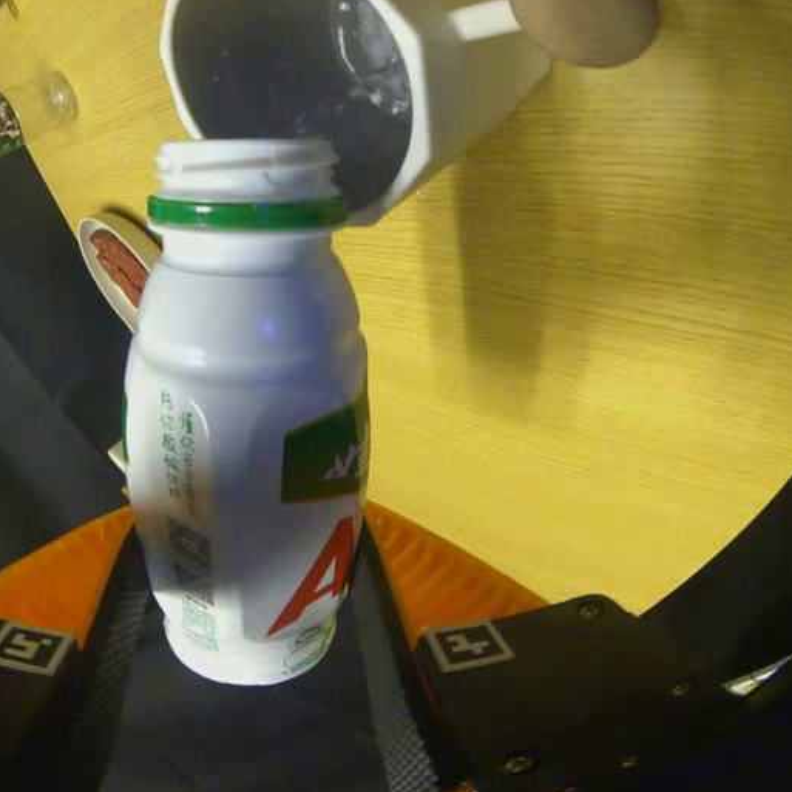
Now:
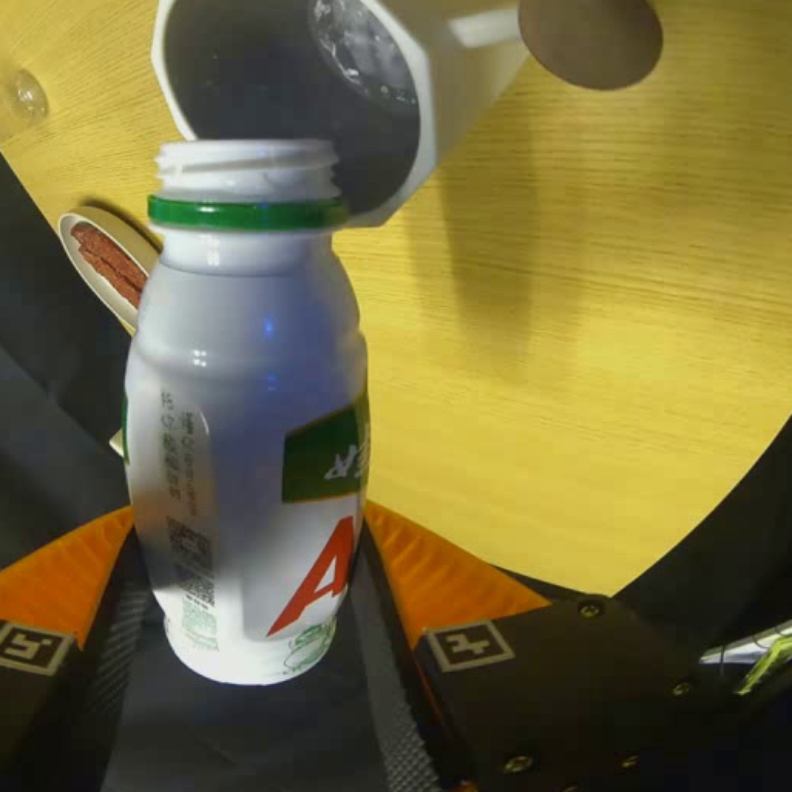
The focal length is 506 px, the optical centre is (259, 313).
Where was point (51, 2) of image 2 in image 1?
[88, 4]
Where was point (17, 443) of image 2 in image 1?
[16, 444]
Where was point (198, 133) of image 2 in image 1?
[204, 132]
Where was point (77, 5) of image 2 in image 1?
[113, 8]
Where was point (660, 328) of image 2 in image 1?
[672, 367]
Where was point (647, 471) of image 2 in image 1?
[647, 519]
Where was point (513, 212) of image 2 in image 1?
[527, 236]
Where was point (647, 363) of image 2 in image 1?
[657, 404]
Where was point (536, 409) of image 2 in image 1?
[538, 448]
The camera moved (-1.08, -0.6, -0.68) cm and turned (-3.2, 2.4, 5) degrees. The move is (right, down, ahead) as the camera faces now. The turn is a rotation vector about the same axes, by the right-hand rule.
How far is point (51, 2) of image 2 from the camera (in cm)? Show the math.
Same point in image 1: (88, 4)
Lens distortion: too large to triangulate
Depth ≈ 28.9 cm
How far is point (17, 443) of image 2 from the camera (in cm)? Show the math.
Same point in image 1: (16, 444)
Lens distortion: too large to triangulate
Depth ≈ 73.9 cm
